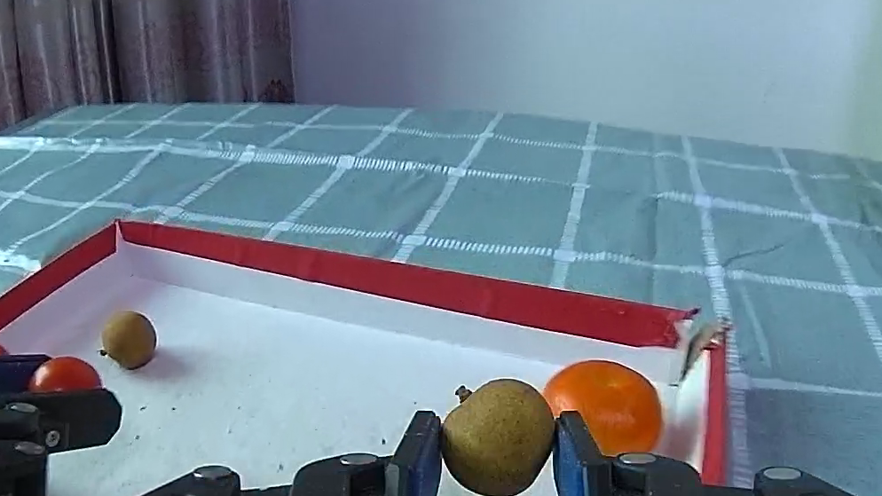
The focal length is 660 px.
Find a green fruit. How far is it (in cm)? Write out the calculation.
Location: (500, 429)
Endpoints: (471, 489), (523, 382)
Size in the image = √((523 − 471)² + (489 − 382)²) = 119 px
Actual size ≈ 2.4 cm
Distance from the camera = focal length × actual size / size in the image = 660 × 2.4 / 119 = 13.3 cm
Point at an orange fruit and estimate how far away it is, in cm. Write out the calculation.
Location: (618, 405)
Endpoints: (564, 367), (657, 441)
Size in the image = √((657 − 564)² + (441 − 367)²) = 119 px
Actual size ≈ 4.3 cm
Distance from the camera = focal length × actual size / size in the image = 660 × 4.3 / 119 = 23.8 cm
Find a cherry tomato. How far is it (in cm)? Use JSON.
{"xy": [66, 373], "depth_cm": 18.4}
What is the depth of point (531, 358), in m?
0.29
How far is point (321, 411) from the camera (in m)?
0.26
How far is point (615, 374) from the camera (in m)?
0.23
